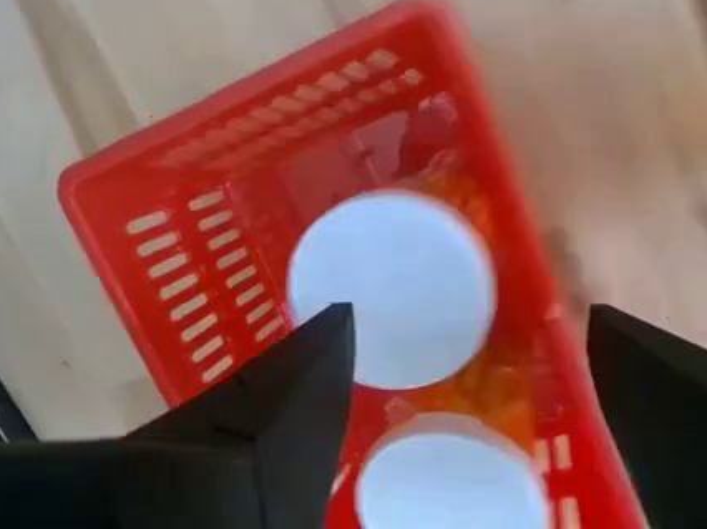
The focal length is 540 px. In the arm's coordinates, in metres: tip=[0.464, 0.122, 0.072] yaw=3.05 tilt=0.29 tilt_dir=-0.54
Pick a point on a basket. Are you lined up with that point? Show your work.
Basket: at (195, 199)
Spot straight below the gripper: (483, 314)
Gap right in the image ≈ -0.102 m
Gap up in the image ≈ 0.012 m
Image right, in the arm's axes = (cos(yaw), sin(yaw)) = (cos(3.05), sin(3.05)) = (-0.996, 0.091)
Image up, in the arm's axes = (-sin(yaw), cos(yaw)) = (-0.091, -0.996)
Move = gap right × image right + gap up × image up = -0.102 × (-0.996, 0.091) + 0.012 × (-0.091, -0.996) = (0.100, -0.021) m
New position = tip + move = (0.464, 0.122) + (0.100, -0.021) = (0.564, 0.101) m
Length of the move = √(0.100² + (-0.021)²) = 0.102 m
Lined up (within 0.02 m)? 0.102 ≥ 0.02, so no
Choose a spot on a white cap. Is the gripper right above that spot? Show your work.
White cap: at (390, 256)
Spot straight below the gripper: (483, 314)
Gap right in the image ≈ -0.019 m
Gap up in the image ≈ 0.011 m
Image right, in the arm's axes = (cos(yaw), sin(yaw)) = (cos(3.05), sin(3.05)) = (-0.996, 0.091)
Image up, in the arm's axes = (-sin(yaw), cos(yaw)) = (-0.091, -0.996)
Move = gap right × image right + gap up × image up = -0.019 × (-0.996, 0.091) + 0.011 × (-0.091, -0.996) = (0.018, -0.013) m
New position = tip + move = (0.464, 0.122) + (0.018, -0.013) = (0.482, 0.109) m
Length of the move = √(0.018² + (-0.013)²) = 0.022 m
Lined up (within 0.02 m)? 0.022 ≥ 0.02, so no
